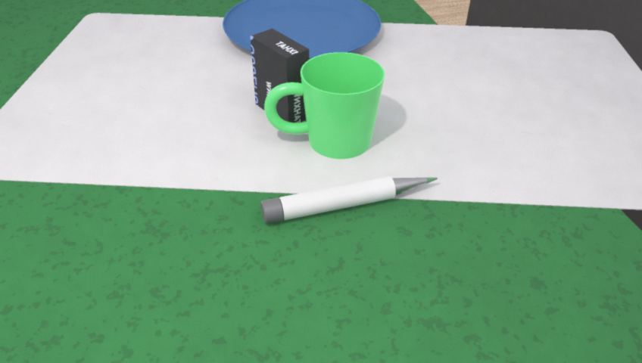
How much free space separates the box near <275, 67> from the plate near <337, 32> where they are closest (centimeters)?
5.5
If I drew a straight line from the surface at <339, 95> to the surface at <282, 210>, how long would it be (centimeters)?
10.1
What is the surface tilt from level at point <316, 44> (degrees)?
0
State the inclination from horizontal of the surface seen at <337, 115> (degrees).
84
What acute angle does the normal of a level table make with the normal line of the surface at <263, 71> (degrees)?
90
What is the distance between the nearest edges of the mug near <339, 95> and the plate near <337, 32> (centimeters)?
10.1
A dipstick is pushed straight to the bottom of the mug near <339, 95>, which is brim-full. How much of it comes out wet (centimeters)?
6.7
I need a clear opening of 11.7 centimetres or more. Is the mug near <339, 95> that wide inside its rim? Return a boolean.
false
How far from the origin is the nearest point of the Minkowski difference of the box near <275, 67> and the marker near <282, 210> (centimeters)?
10.5
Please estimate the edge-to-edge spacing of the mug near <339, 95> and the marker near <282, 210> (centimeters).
4.5
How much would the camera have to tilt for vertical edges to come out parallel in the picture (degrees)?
41
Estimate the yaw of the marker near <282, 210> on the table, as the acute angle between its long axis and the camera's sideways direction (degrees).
17
